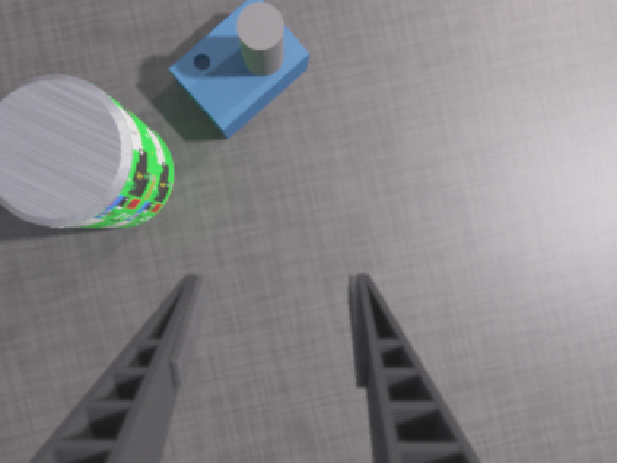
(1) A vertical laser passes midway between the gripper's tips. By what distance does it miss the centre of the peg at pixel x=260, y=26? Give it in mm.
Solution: 123 mm
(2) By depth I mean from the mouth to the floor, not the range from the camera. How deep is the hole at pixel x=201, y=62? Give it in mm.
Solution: 7 mm
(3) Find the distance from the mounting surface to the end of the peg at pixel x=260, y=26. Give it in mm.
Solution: 49 mm
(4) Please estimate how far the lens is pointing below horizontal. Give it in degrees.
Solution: 87 degrees
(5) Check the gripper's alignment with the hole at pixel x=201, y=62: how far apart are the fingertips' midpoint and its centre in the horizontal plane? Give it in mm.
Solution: 128 mm
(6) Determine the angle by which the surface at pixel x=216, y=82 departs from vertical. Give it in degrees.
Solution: 90 degrees
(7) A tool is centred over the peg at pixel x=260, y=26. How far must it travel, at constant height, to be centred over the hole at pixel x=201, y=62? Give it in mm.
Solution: 39 mm
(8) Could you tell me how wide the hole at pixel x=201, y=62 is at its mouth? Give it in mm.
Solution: 10 mm
